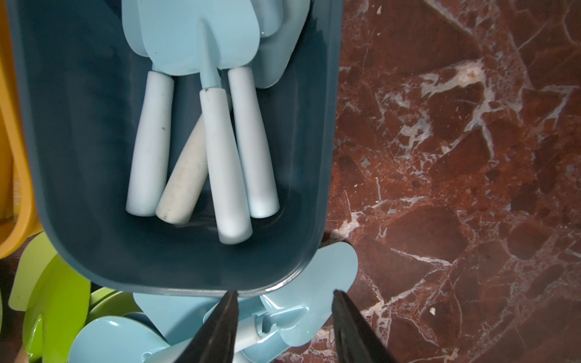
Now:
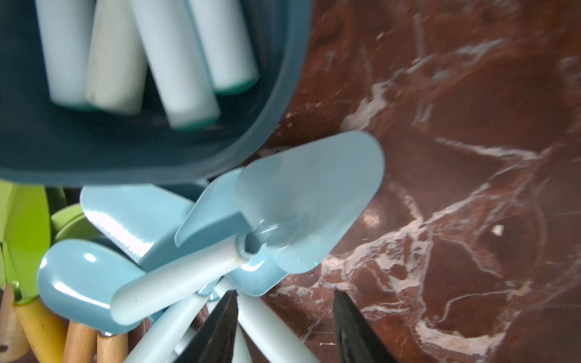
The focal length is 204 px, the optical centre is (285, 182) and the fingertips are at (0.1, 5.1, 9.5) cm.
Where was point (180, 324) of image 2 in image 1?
out of view
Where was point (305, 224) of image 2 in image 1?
[306, 309]
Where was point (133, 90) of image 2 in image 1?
[190, 209]
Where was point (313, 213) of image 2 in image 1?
[311, 300]
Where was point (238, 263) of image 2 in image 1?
[256, 340]
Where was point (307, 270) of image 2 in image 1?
[304, 343]
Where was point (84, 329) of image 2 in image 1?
out of view
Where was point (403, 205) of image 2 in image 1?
[371, 291]
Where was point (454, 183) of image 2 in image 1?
[403, 277]
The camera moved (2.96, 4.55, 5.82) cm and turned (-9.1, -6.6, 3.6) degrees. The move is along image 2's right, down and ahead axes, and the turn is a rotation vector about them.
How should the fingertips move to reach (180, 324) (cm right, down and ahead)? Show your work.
In image 1: out of view, so can't triangulate
Depth ≈ 14.8 cm
Right of the camera ≈ -7.6 cm
Down from the camera ≈ 9.7 cm
From the fingertips = (right, down, depth) - fingertips = (-7.6, 9.7, 14.8) - (0.1, 5.1, 9.5) = (-7.7, 4.6, 5.3) cm
Would closing now pinch that exact spot? no
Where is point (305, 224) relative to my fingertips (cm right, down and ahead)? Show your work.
In image 1: (306, 309)
Lens distortion: small, but non-square pixels can throw off triangulation
Depth ≈ 11.7 cm
Right of the camera = (x - centre x) · depth / focal length = (305 - 285) · 11.7 / 204 = 1.1 cm
Down from the camera = (y - centre y) · depth / focal length = (224 - 182) · 11.7 / 204 = 2.4 cm
From the fingertips = (right, down, depth) - fingertips = (1.1, 2.4, 11.7) - (0.1, 5.1, 9.5) = (1.0, -2.7, 2.2) cm
Would closing now pinch that exact spot? no
